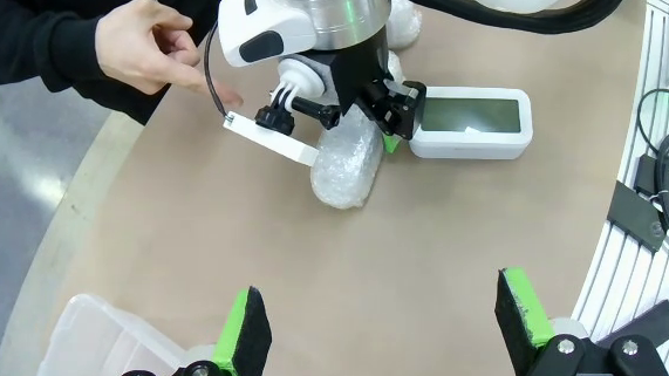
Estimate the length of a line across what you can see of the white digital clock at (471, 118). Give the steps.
Physical span ≈ 7.8 cm
Edges: (471, 88), (471, 158)
Span in the image = 158 − 88 = 70 px
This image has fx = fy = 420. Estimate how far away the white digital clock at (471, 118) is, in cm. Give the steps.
Depth = focal length × physical span / span in the image = 420 × 7.8 / 70 = 46.8 cm
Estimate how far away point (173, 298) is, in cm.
46.6
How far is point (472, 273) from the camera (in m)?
0.436
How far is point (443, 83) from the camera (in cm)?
51.4
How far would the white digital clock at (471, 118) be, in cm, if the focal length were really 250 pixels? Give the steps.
Depth = focal length × physical span / span in the image = 250 × 7.8 / 70 = 27.9 cm
